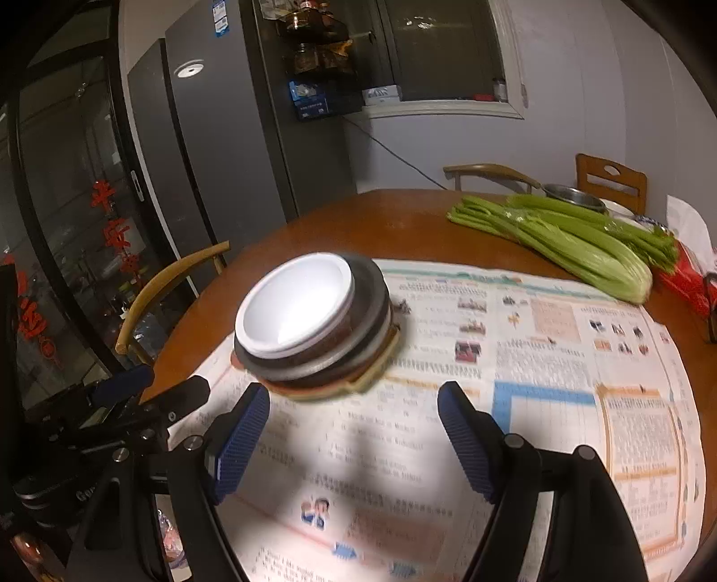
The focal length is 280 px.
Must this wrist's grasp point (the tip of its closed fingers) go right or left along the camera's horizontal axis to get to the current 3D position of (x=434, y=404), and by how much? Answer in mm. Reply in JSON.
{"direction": "right", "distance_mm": 63}

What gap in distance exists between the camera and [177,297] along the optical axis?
1.587 metres

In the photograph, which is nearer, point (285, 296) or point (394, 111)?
point (285, 296)

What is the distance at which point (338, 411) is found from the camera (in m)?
0.221

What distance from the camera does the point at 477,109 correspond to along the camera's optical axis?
3.058 ft

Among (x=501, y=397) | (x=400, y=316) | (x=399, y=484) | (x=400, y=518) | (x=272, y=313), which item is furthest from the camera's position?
(x=400, y=316)

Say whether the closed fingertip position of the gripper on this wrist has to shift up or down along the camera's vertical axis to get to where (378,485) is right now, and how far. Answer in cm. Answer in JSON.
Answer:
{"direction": "down", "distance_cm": 8.4}

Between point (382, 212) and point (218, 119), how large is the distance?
761 mm

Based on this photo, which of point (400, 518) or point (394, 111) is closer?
point (400, 518)

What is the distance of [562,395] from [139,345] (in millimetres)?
807

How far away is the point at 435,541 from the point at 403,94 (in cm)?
154.2

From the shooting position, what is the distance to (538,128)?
2.831ft

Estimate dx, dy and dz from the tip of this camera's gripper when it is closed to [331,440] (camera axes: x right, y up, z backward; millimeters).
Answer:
(-20, -64, -71)

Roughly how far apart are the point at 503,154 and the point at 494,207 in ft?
3.177

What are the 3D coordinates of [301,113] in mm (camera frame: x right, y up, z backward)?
(-205, 755, -822)

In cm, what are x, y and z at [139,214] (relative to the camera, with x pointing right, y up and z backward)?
(-128.5, 58.5, -118.2)

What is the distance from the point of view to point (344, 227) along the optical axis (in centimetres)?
54.3

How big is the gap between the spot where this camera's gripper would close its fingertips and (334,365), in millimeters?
71

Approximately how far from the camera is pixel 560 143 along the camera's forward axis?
0.852 metres

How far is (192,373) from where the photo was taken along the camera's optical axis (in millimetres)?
279

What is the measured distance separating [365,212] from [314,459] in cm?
53.6

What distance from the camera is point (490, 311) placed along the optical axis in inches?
11.15

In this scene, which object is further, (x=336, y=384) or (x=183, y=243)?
(x=183, y=243)

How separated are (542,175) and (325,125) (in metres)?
1.079

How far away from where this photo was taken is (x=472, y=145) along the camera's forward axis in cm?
107.0

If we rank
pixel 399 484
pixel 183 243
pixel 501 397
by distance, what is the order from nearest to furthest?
pixel 399 484
pixel 501 397
pixel 183 243

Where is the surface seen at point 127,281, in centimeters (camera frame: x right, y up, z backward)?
(-135.9, 18.6, -121.7)
